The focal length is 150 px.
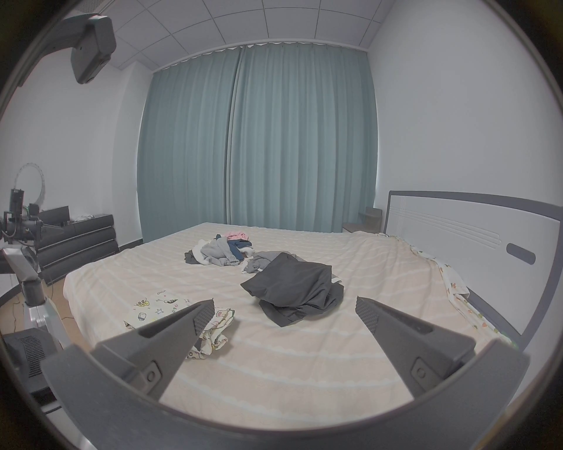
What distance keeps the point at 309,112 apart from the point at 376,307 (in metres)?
1.905

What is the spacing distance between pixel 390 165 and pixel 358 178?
1.296ft

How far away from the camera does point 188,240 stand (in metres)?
1.051

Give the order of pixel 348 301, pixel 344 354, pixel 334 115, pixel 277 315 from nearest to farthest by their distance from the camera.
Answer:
pixel 344 354 < pixel 277 315 < pixel 348 301 < pixel 334 115

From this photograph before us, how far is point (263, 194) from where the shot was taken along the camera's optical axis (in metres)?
1.668

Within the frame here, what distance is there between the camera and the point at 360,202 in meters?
1.655

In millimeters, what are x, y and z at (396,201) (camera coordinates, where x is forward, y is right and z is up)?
(1127, 1004, 206)

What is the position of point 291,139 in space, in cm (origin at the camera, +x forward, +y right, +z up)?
(152.5, 11.5, 93.1)

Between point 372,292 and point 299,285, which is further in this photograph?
point 372,292

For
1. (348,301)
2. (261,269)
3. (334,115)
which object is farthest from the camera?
(334,115)

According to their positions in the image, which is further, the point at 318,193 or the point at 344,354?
the point at 318,193

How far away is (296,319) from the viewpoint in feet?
1.289

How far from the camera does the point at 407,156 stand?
37.79 inches

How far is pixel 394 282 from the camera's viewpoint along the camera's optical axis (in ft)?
1.571

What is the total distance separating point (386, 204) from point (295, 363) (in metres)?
1.559

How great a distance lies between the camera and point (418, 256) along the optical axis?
591 mm

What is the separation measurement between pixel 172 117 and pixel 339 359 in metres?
2.727

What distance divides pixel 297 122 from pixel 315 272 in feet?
5.406

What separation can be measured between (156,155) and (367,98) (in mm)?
2880

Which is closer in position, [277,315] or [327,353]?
[327,353]

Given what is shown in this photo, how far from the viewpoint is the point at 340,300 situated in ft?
1.549

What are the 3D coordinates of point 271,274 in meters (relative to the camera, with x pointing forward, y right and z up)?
(0.417, -0.026, -0.138)

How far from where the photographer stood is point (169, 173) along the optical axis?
1.718 metres
